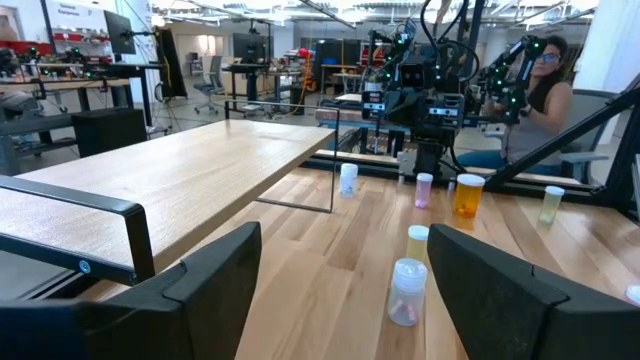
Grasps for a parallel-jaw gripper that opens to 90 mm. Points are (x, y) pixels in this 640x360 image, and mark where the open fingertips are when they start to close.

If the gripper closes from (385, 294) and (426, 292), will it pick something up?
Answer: Yes

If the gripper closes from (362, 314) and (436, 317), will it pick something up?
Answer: No

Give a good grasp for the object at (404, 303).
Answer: [[381, 287], [435, 300]]

